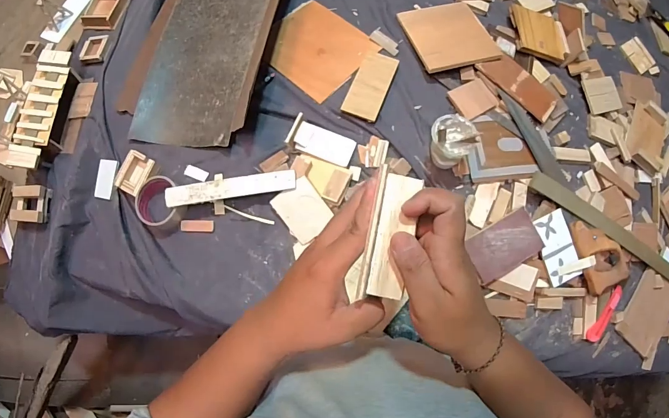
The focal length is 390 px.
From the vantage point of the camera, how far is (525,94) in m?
0.640

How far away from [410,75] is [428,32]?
0.342 feet

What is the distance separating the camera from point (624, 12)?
719mm

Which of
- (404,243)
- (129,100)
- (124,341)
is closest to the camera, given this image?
(404,243)

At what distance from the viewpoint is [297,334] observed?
297 mm

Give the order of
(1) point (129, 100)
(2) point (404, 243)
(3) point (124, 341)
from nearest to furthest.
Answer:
(2) point (404, 243) → (1) point (129, 100) → (3) point (124, 341)

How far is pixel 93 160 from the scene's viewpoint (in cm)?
61.7

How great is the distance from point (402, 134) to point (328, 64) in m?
0.189

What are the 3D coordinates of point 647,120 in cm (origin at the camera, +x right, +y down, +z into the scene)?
(71.5, -21.7, 65.2)

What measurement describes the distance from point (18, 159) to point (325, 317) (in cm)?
66.2

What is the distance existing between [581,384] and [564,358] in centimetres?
103.5

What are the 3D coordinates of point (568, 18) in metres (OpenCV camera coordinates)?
(0.503, -0.427, 0.654)

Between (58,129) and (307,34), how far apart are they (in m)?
0.540

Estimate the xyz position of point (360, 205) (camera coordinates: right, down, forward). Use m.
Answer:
(0.020, -0.003, 0.298)

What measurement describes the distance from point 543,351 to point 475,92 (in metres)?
0.497

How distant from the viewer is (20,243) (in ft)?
1.912

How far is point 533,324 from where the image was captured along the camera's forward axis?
59.5 centimetres

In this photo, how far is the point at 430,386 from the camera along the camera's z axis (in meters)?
0.313

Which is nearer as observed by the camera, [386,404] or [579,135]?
[386,404]

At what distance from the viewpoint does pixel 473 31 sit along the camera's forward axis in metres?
0.672

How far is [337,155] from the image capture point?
64.0 cm

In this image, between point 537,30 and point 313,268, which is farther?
point 537,30

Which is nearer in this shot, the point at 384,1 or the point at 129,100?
the point at 129,100
